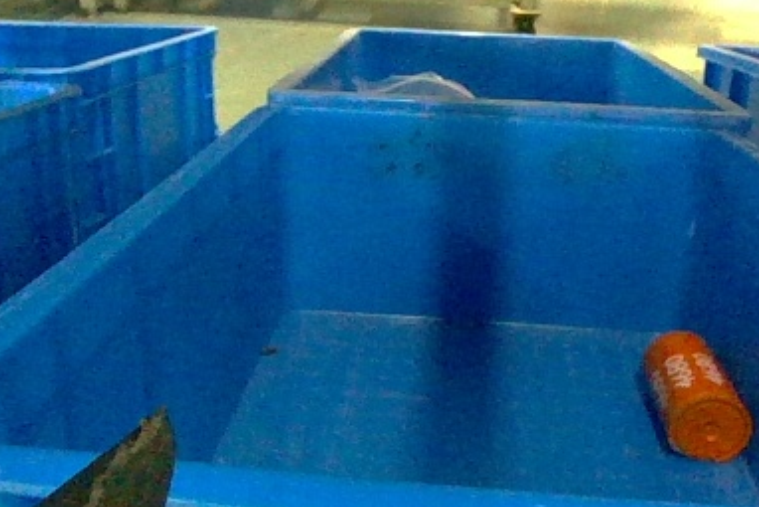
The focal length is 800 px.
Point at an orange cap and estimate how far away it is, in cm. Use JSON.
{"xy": [704, 418], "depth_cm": 44.6}
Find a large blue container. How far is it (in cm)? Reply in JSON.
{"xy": [386, 311], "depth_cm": 60.0}
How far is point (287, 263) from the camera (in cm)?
58.2
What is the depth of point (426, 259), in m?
0.585
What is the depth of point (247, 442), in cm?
46.2
